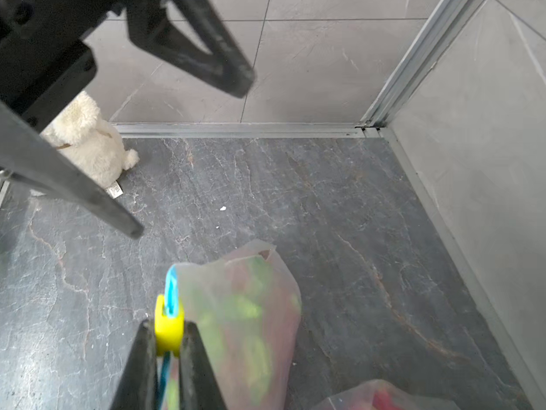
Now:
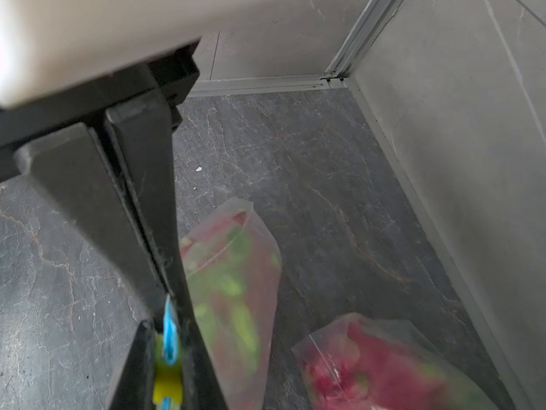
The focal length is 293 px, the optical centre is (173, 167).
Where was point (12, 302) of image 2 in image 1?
[32, 321]
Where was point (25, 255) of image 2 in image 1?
[50, 276]
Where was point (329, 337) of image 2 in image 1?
[352, 404]
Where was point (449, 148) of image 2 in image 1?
[500, 208]
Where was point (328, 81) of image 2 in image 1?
[363, 130]
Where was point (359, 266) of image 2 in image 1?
[394, 331]
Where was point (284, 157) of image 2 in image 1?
[312, 203]
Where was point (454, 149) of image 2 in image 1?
[506, 210]
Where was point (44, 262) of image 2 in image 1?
[65, 286]
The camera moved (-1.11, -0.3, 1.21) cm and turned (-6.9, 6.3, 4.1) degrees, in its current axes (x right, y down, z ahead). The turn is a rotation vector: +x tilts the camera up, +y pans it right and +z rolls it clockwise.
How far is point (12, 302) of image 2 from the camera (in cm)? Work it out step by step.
In image 1: (32, 321)
Lens distortion: small, but non-square pixels can throw off triangulation
Depth by eye ~ 37.7 cm
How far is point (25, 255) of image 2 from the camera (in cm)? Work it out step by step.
In image 1: (50, 276)
Lens distortion: small, but non-square pixels can throw off triangulation
Depth by eye ~ 40.5 cm
